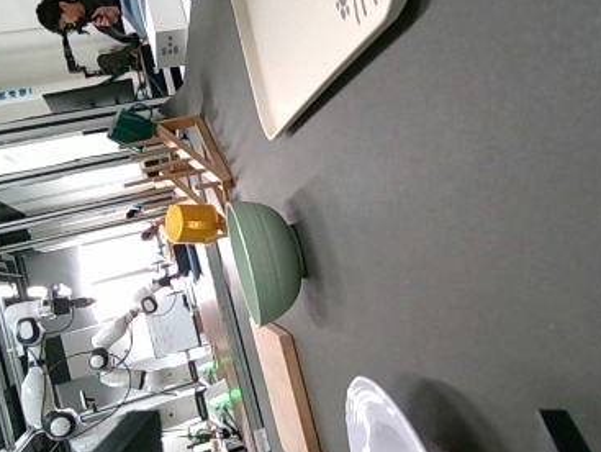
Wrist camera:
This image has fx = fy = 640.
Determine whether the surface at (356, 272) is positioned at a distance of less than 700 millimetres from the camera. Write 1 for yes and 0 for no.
1
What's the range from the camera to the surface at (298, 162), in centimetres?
55.9 centimetres.
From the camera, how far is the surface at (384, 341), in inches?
17.5 inches.
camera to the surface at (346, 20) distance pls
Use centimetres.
35.4 centimetres.
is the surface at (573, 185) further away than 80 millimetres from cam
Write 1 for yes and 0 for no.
1
